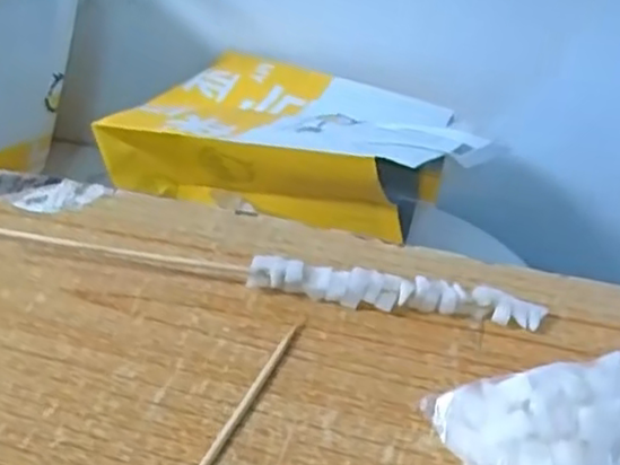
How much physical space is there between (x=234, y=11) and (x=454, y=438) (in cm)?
84.0

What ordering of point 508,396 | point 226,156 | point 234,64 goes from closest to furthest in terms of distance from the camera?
point 508,396, point 226,156, point 234,64

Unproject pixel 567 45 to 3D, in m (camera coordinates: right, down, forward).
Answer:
(0.353, -0.257, 1.037)

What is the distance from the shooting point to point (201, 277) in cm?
41.3

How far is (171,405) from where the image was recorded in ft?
1.138

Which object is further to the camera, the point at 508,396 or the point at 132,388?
the point at 132,388

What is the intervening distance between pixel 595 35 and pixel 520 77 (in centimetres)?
11.3

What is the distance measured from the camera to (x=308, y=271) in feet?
1.286

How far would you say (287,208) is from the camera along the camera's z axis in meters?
0.804

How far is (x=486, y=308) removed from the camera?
0.395 metres

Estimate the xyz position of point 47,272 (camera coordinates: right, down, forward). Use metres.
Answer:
(-0.142, 0.022, 0.408)

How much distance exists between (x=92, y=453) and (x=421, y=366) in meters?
0.159

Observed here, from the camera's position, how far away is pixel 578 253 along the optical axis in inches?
45.80

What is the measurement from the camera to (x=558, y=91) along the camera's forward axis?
107.2 cm

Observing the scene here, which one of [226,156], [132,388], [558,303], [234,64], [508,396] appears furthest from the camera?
[234,64]

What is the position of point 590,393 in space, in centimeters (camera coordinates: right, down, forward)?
(12.0, 6.9, 32.2)

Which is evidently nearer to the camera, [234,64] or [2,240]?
[2,240]

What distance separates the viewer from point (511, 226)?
3.862 feet

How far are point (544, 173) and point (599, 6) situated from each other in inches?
9.91

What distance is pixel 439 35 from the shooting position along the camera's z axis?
42.11 inches

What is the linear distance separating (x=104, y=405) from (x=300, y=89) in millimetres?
689

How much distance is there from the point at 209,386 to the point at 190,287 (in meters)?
0.069

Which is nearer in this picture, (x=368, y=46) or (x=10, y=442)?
(x=10, y=442)
